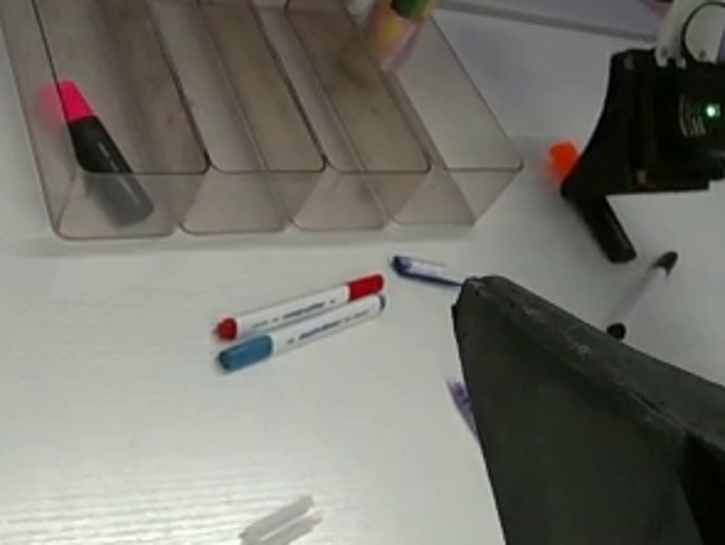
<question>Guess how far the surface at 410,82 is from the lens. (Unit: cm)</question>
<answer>Roughly 76.3 centimeters from the viewpoint.</answer>
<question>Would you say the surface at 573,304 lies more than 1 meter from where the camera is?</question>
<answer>No</answer>
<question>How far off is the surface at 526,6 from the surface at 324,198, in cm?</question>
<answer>Around 45.2 centimeters.</answer>
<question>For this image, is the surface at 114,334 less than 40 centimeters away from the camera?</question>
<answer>No</answer>
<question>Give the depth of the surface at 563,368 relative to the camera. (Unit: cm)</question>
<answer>Depth: 11.5 centimeters.</answer>
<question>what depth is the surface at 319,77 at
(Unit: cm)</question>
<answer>Looks like 72.8 centimeters.</answer>
